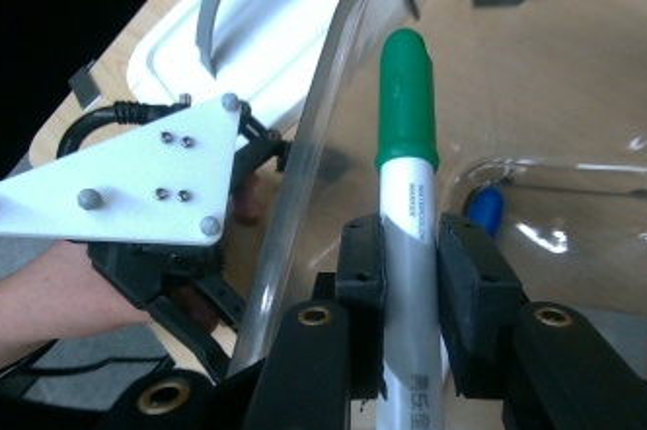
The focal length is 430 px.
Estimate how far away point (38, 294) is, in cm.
21.2
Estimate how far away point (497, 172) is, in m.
0.234
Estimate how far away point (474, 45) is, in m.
0.261
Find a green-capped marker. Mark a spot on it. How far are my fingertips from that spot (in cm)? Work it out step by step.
Where the fingertips would meet: at (401, 257), depth ~ 11.2 cm
Green-capped marker: at (404, 146), depth ~ 11.3 cm
Ahead = object depth - fingertip depth = 11.3 - 11.2 = 0.1 cm
Right of the fingertips ~ 0.1 cm
Down from the fingertips ~ -3.0 cm
Total distance = sqrt(ahead**2 + right**2 + down**2) = sqrt(0.1**2 + 0.1**2 + (-3.0)**2) = 3.0 cm
